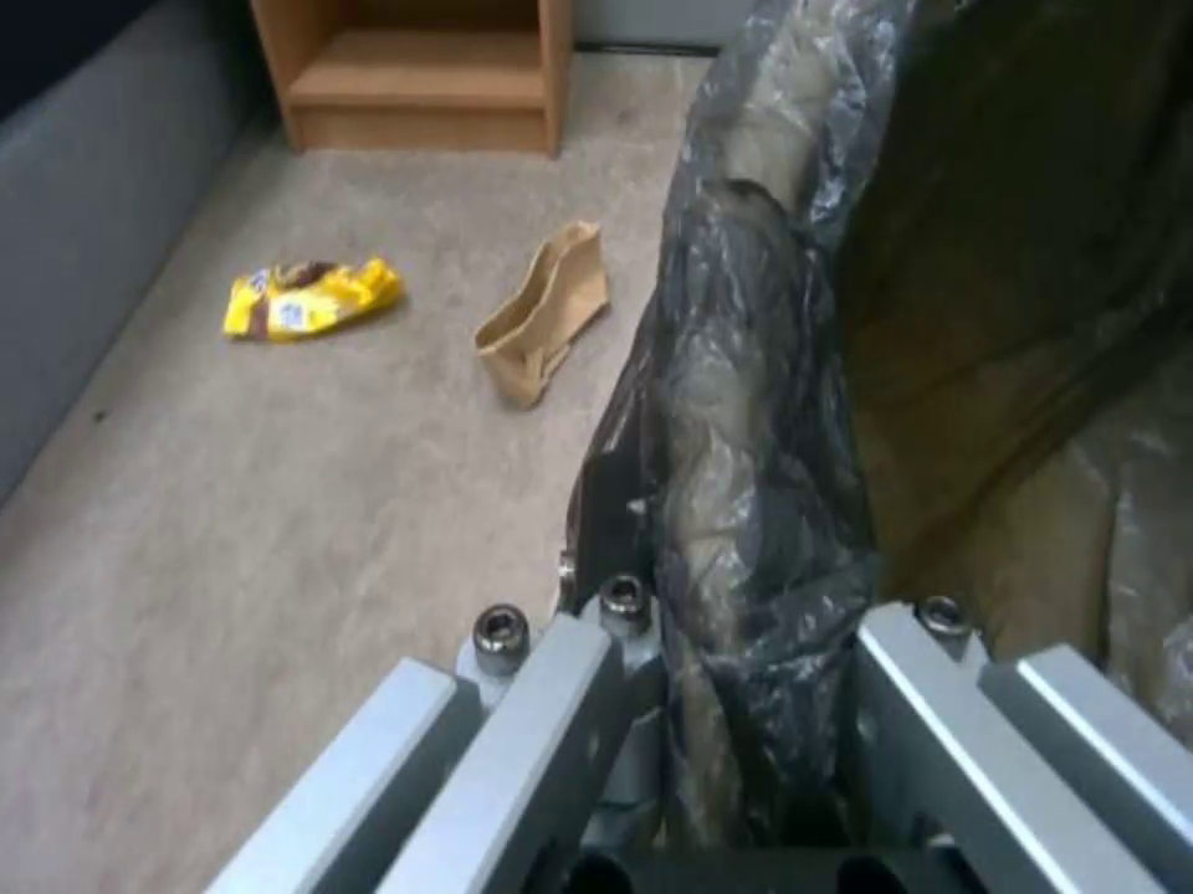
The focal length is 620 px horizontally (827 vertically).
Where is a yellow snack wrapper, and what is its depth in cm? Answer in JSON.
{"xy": [292, 302], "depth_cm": 65.6}
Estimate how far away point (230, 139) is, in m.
0.870
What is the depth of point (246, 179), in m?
0.852
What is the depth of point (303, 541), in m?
0.520
